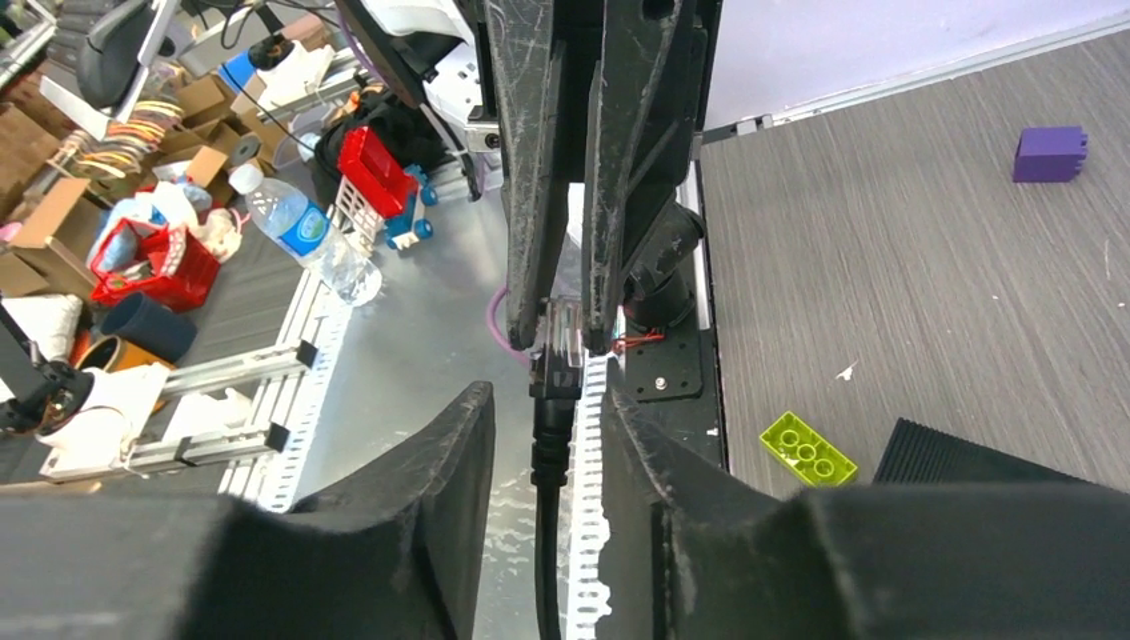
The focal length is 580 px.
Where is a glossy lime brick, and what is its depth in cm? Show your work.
Position in the image: (794, 443)
Edge pixels: (794, 472), (822, 438)
Size in pixels = √((822 − 794)² + (472 − 438)²) = 44 px
Real size ≈ 3.3 cm
Distance from the camera = focal length × real size / size in pixels = 580 × 3.3 / 44 = 43.5 cm
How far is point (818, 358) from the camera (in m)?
0.483
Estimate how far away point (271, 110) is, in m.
1.240
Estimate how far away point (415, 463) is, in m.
0.091
